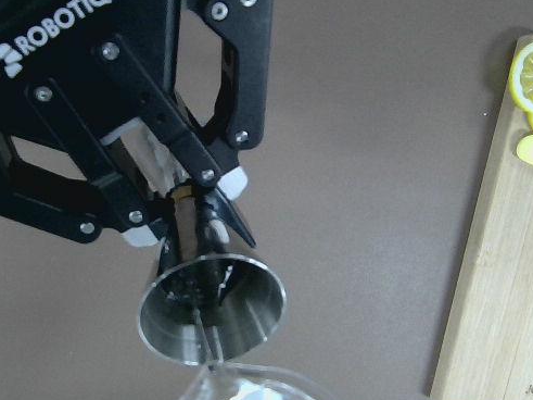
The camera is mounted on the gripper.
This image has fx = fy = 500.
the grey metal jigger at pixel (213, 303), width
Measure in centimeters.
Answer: About 4.4 cm.
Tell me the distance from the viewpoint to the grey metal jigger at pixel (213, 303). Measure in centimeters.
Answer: About 17.9 cm.
